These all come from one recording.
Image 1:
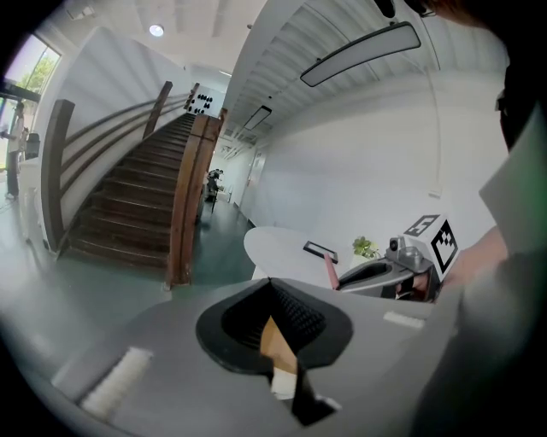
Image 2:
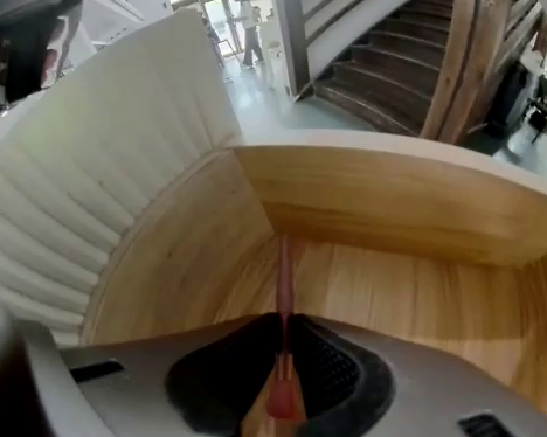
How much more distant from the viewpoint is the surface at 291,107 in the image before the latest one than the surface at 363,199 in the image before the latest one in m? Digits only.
0.99
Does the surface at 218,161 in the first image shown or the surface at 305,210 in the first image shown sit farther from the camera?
surface at 218,161 in the first image shown
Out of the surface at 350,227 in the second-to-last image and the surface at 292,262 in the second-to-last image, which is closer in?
surface at 292,262 in the second-to-last image
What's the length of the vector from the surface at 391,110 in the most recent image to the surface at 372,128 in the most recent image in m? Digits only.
0.19
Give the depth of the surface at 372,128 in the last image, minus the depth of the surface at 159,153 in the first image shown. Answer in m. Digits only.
-0.43
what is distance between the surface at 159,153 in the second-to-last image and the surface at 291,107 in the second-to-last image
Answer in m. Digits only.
2.45
